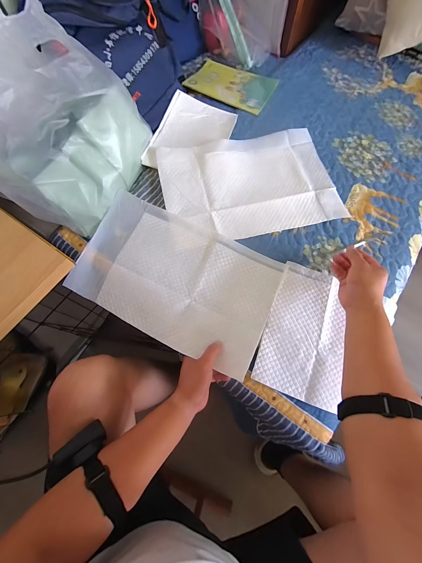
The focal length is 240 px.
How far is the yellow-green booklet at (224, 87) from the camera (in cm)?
76.8
